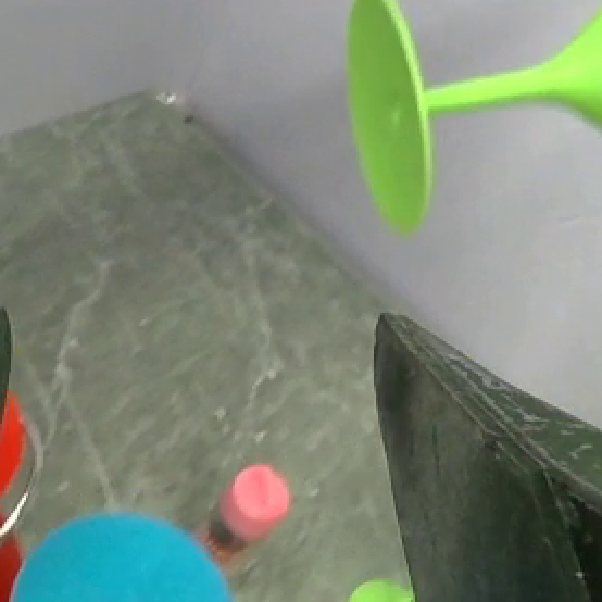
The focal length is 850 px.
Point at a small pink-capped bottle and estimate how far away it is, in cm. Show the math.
Location: (255, 503)
Endpoints: (222, 497), (268, 533)
Apparent size = sqrt((268 - 222)^2 + (533 - 497)^2) = 58 px
Real size: about 3.9 cm
Distance from the camera = focal length * real size / apparent size = 850 * 3.9 / 58 = 57.2 cm
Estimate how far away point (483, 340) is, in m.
0.94
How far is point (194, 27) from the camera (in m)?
1.03
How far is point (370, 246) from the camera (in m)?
1.00
